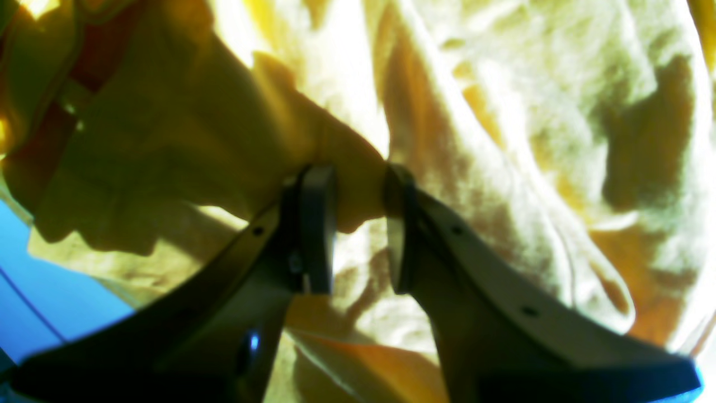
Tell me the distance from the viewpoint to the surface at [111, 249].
4.7 inches
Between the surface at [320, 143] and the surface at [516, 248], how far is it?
3.2 inches
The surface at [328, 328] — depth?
4.8 inches
